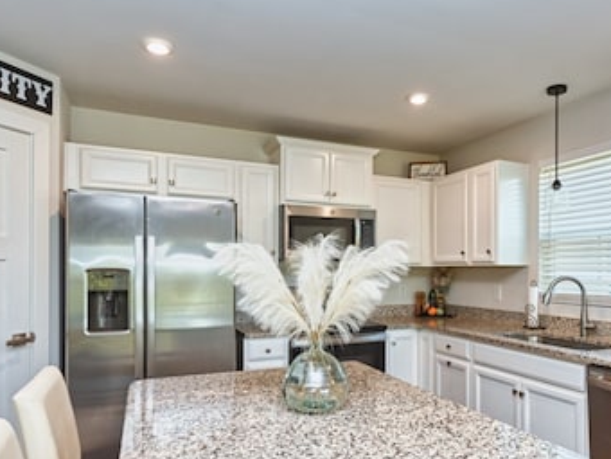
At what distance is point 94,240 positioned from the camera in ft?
9.66

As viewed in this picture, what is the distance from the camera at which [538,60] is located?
8.34 ft

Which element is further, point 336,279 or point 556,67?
point 556,67

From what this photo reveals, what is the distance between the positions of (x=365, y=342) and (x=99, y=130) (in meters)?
2.40

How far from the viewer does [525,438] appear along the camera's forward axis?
1.10 metres

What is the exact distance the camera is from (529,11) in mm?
2098

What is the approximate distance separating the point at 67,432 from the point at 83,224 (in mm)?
1566

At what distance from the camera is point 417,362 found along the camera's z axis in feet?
11.7

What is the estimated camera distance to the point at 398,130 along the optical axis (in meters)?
3.94

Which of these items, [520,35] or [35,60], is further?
[35,60]

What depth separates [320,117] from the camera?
366 cm

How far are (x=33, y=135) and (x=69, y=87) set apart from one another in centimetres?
46

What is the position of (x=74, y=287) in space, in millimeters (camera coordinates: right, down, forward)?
(-1255, 346, 2890)

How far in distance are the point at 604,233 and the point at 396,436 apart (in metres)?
2.42

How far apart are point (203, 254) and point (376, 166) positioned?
205 cm

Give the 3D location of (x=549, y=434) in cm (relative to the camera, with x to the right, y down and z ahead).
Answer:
(132, 111, 232)

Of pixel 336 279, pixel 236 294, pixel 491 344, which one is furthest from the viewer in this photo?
pixel 236 294

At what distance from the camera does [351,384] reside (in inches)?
70.3

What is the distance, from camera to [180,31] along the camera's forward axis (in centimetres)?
253

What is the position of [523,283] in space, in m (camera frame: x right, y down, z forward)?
(1.69, 0.42, 3.44)

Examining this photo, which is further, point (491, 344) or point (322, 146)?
point (322, 146)

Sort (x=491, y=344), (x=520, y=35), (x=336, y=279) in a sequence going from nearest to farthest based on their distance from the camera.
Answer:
(x=336, y=279), (x=520, y=35), (x=491, y=344)

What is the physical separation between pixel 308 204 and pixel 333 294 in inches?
92.7
